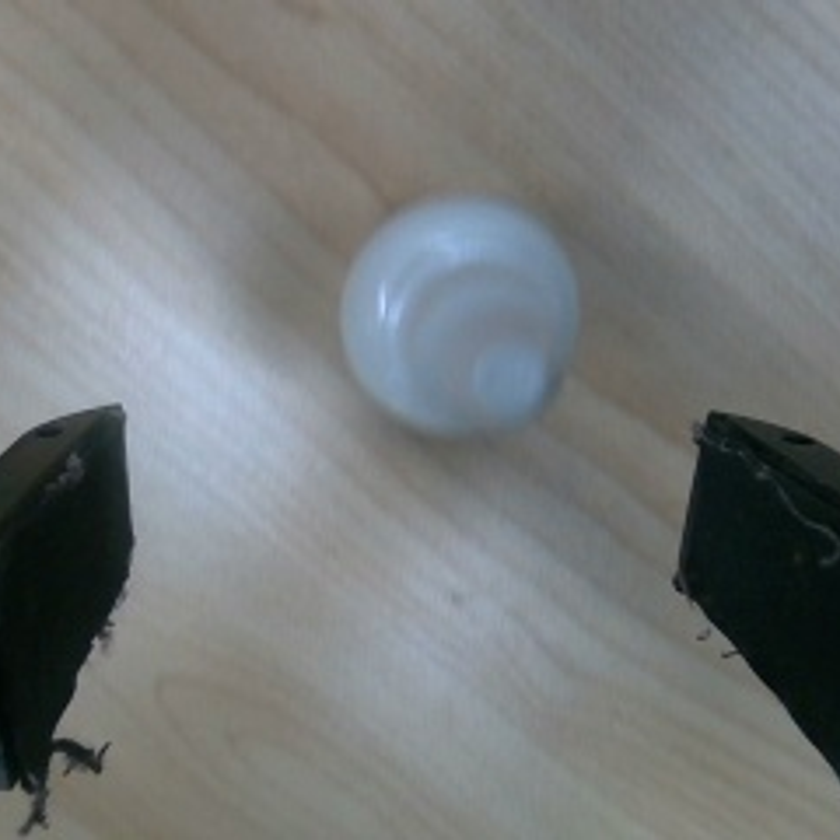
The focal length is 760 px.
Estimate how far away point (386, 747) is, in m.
0.17
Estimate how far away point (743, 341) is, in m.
0.14
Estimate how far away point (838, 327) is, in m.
0.14
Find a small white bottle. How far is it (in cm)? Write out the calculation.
Position in the image: (463, 316)
Opposite edges: (458, 197), (458, 435)
Apparent size = 435 - 197 = 238 px
Physical size ≈ 4.6 cm
Distance = focal length × physical size / apparent size = 760 × 4.6 / 238 = 14.7 cm
